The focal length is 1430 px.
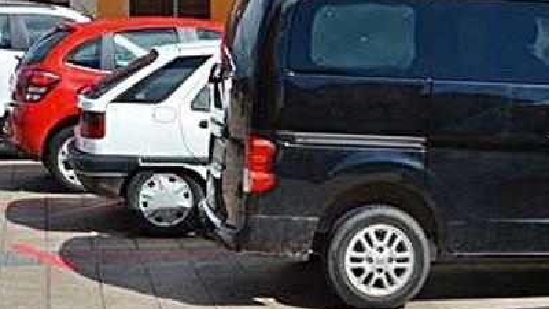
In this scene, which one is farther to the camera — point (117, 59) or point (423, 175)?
point (117, 59)

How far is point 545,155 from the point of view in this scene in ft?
28.2

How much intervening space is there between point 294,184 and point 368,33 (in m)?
1.01

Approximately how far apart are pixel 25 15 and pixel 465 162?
8739mm

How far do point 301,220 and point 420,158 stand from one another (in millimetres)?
802

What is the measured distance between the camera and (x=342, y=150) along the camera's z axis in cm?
841

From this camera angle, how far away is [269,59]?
8.38 meters

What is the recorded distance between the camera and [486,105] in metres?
8.50

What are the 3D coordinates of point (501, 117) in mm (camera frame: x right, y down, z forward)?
(1362, -225, 8517)

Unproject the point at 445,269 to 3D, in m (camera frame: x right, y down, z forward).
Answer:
(1.19, 0.80, 9.89)

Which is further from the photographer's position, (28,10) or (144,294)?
(28,10)

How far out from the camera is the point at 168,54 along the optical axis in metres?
11.2

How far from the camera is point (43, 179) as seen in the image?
14.8 m

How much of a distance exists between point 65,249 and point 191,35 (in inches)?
146

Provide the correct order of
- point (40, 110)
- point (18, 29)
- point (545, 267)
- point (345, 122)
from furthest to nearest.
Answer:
point (18, 29) → point (40, 110) → point (545, 267) → point (345, 122)

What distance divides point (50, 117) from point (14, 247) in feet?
7.54

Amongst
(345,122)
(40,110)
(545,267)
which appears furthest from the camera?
(40,110)

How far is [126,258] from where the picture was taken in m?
10.4

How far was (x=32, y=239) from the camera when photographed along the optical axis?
11.2 metres

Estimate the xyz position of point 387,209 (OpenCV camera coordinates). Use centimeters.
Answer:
(68, 33, 854)

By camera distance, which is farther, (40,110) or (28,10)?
(28,10)

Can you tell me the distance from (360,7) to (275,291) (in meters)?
1.93

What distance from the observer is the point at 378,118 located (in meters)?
8.45
